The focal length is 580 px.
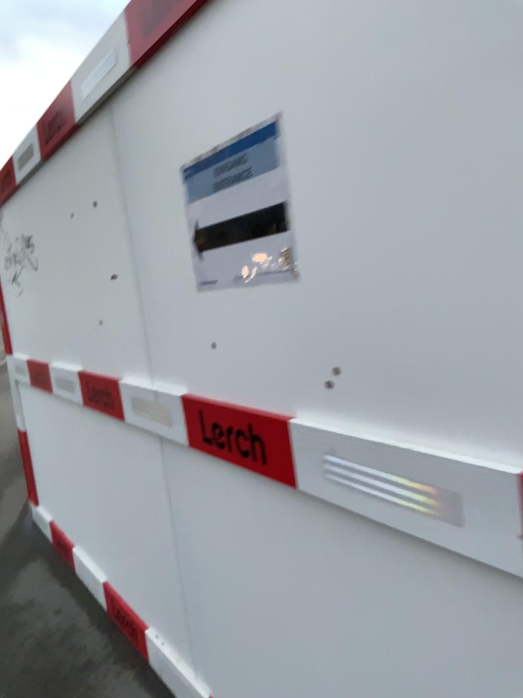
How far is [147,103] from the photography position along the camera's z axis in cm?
151

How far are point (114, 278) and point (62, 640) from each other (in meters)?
1.62

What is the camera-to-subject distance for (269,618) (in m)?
1.44

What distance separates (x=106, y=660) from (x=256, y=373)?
166cm

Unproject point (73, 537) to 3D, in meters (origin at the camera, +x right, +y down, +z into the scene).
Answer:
(-1.02, 1.07, 3.18)

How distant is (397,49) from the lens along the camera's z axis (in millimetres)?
808

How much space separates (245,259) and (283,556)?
26.4 inches

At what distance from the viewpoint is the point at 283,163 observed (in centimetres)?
105

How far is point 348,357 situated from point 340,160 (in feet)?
1.06

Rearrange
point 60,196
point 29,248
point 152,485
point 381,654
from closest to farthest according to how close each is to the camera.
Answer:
point 381,654 < point 152,485 < point 60,196 < point 29,248

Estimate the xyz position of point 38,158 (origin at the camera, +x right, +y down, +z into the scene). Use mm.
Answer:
(-964, -794, 2527)

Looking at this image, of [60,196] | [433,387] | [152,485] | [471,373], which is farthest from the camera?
[60,196]

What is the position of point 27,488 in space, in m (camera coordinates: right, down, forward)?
(-1.74, 1.09, 4.35)

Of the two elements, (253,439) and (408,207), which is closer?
(408,207)

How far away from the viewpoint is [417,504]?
0.90m

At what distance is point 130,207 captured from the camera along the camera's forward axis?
172 cm

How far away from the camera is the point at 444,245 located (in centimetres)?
80

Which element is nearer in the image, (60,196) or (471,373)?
(471,373)

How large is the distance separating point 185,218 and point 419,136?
0.73 meters

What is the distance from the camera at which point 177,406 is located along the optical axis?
64.9 inches

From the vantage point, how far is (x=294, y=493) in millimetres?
1208

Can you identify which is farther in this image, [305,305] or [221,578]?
[221,578]

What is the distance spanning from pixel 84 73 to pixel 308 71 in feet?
3.62
